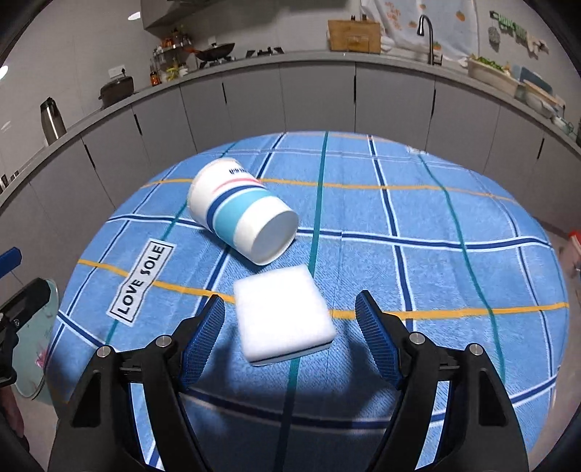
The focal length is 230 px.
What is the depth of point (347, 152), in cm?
31.3
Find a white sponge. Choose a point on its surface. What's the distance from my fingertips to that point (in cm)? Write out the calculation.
Where the fingertips would meet: pixel (289, 299), depth ≈ 12.9 cm
White sponge: pixel (285, 321), depth ≈ 12.3 cm
Forward = object depth - fingertip depth = 12.3 - 12.9 = -0.6 cm
Right of the fingertips ≈ -0.2 cm
Down from the fingertips ≈ 1.2 cm
Distance = √(forward² + right² + down²) = √((-0.6)² + (-0.2)² + 1.2²) = 1.4 cm
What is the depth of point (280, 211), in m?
0.160
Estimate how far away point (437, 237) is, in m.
0.185
